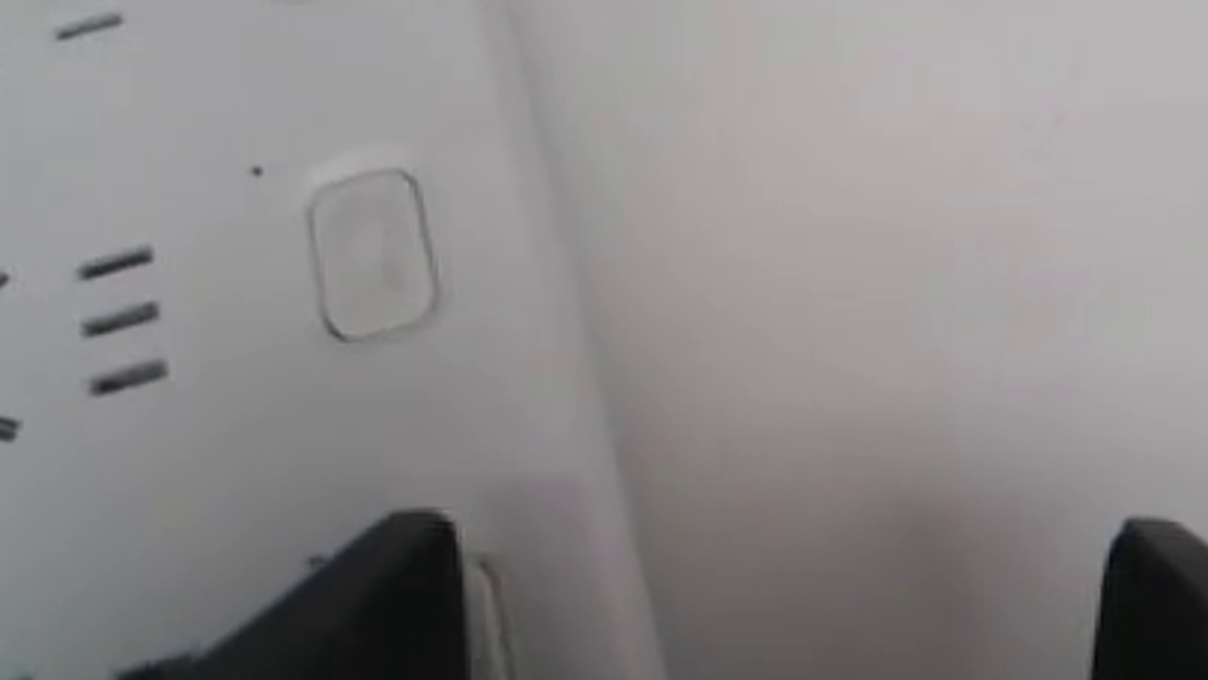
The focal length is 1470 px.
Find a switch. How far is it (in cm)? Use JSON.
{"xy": [377, 266], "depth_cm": 14.7}
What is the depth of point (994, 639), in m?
0.154
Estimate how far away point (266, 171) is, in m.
0.152
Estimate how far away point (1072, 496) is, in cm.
15.9
